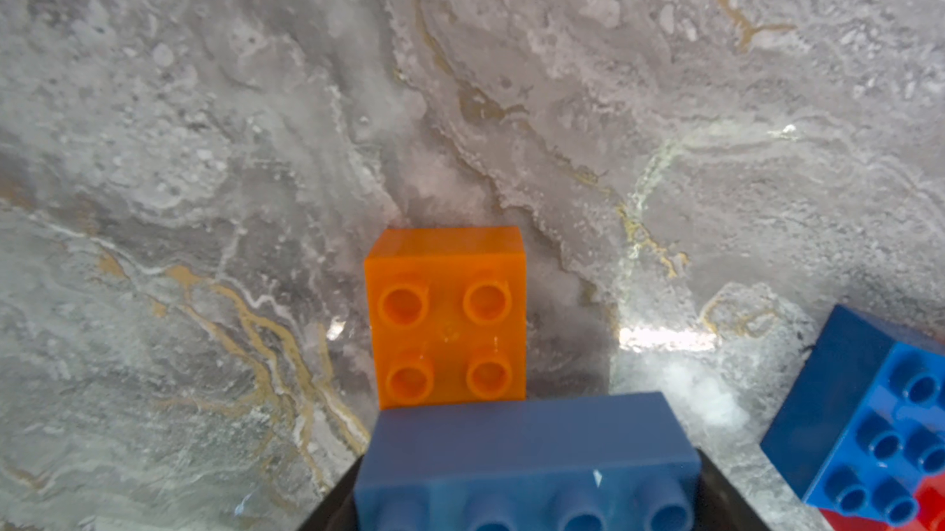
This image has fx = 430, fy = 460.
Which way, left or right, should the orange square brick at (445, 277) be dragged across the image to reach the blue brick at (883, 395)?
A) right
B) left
A

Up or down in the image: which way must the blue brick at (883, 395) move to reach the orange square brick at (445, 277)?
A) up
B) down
A

